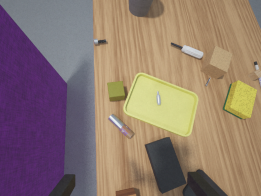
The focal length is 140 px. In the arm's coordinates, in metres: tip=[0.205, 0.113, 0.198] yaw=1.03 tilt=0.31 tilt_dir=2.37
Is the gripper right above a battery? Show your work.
Battery: pixel (121, 126)
Spot straight below the gripper: (120, 153)
Offset right in the picture ~ -0.002 m
Offset up in the picture ~ 0.060 m
Picture right, in the arm's axes = (cos(yaw), sin(yaw)) = (cos(1.03), sin(1.03)) = (0.515, 0.857)
Picture up, in the arm's axes = (-sin(yaw), cos(yaw)) = (-0.857, 0.515)
Move = offset right * picture right + offset up * picture up = -0.002 * (0.515, 0.857) + 0.060 * (-0.857, 0.515) = (-0.052, 0.029) m
New position = tip + move = (0.205, 0.113) + (-0.052, 0.029) = (0.153, 0.142) m
Distance to move = sqrt((-0.052)**2 + 0.029**2) = 0.060 m
Lined up (within 0.02 m)? 0.060 >= 0.02, so no
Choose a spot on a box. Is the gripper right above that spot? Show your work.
Box: pixel (165, 165)
Spot straight below the gripper: (120, 153)
Offset right in the picture ~ 0.092 m
Offset up in the picture ~ -0.022 m
Picture right, in the arm's axes = (cos(yaw), sin(yaw)) = (cos(1.03), sin(1.03)) = (0.515, 0.857)
Picture up, in the arm's axes = (-sin(yaw), cos(yaw)) = (-0.857, 0.515)
Move = offset right * picture right + offset up * picture up = 0.092 * (0.515, 0.857) + (-0.022) * (-0.857, 0.515) = (0.066, 0.068) m
New position = tip + move = (0.205, 0.113) + (0.066, 0.068) = (0.271, 0.181) m
Distance to move = sqrt(0.066**2 + 0.068**2) = 0.095 m
Lined up (within 0.02 m)? 0.095 >= 0.02, so no
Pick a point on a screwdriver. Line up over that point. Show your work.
Screwdriver: pixel (190, 51)
Spot straight below the gripper: (120, 153)
Offset right in the picture ~ 0.191 m
Offset up in the picture ~ 0.266 m
Picture right, in the arm's axes = (cos(yaw), sin(yaw)) = (cos(1.03), sin(1.03)) = (0.515, 0.857)
Picture up, in the arm's axes = (-sin(yaw), cos(yaw)) = (-0.857, 0.515)
Move = offset right * picture right + offset up * picture up = 0.191 * (0.515, 0.857) + 0.266 * (-0.857, 0.515) = (-0.130, 0.301) m
New position = tip + move = (0.205, 0.113) + (-0.130, 0.301) = (0.075, 0.414) m
Distance to move = sqrt((-0.130)**2 + 0.301**2) = 0.328 m
Lined up to begin with (within 0.02 m)? 0.328 >= 0.02, so no
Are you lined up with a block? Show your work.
Block: pixel (115, 91)
Spot straight below the gripper: (120, 153)
Offset right in the picture ~ -0.014 m
Offset up in the picture ~ 0.135 m
Picture right, in the arm's axes = (cos(yaw), sin(yaw)) = (cos(1.03), sin(1.03)) = (0.515, 0.857)
Picture up, in the arm's axes = (-sin(yaw), cos(yaw)) = (-0.857, 0.515)
Move = offset right * picture right + offset up * picture up = -0.014 * (0.515, 0.857) + 0.135 * (-0.857, 0.515) = (-0.123, 0.058) m
New position = tip + move = (0.205, 0.113) + (-0.123, 0.058) = (0.082, 0.171) m
Distance to move = sqrt((-0.123)**2 + 0.058**2) = 0.136 m
Lined up (within 0.02 m)? 0.136 >= 0.02, so no
